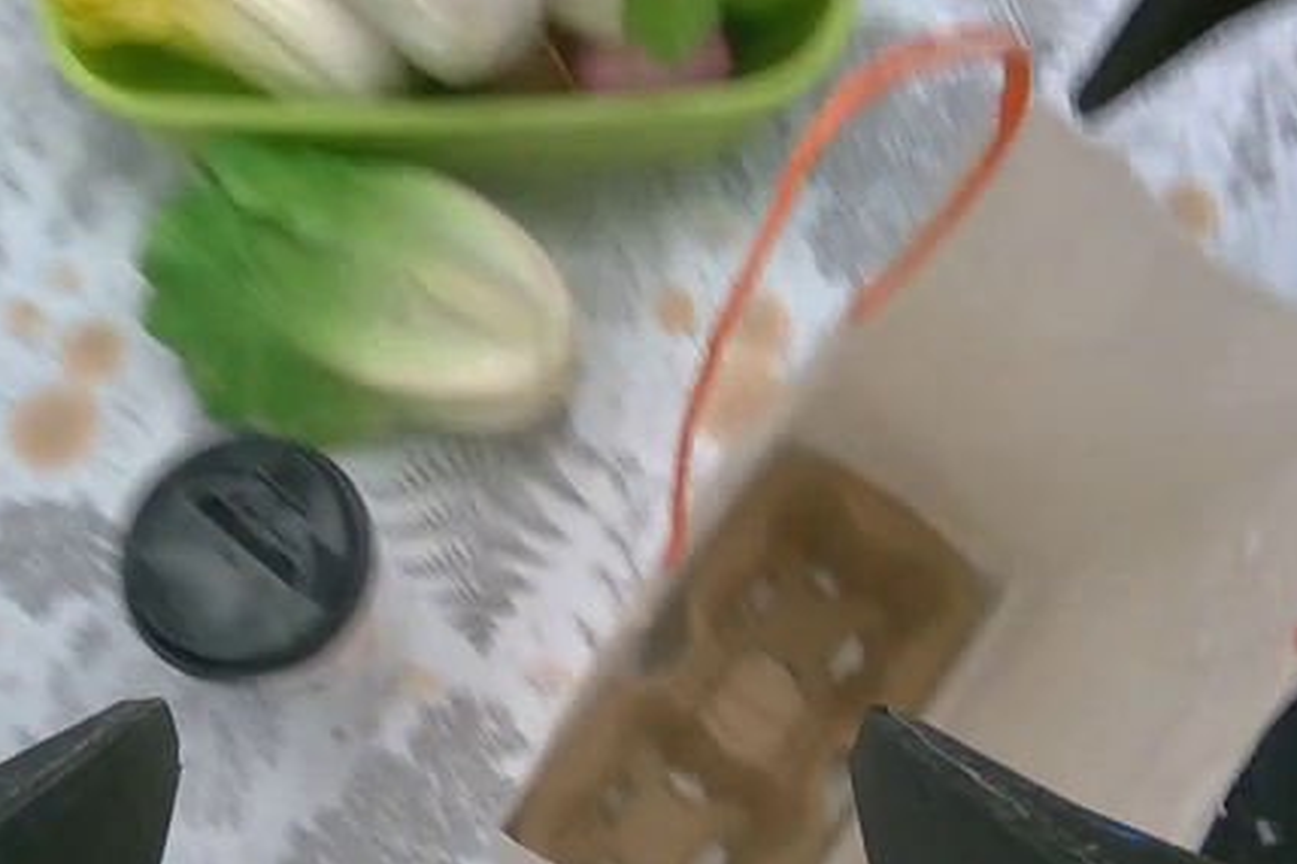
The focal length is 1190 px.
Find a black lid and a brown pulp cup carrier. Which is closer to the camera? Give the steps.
Black lid: at (250, 547), depth ≈ 40.8 cm
Brown pulp cup carrier: at (828, 607), depth ≈ 49.9 cm
Depths: 40.8 < 49.9
Closer: black lid
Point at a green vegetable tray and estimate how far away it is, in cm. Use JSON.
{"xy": [592, 122], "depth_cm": 49.1}
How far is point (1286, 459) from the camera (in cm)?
28.9
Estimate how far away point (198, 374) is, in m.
0.518
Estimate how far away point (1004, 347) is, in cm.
34.8
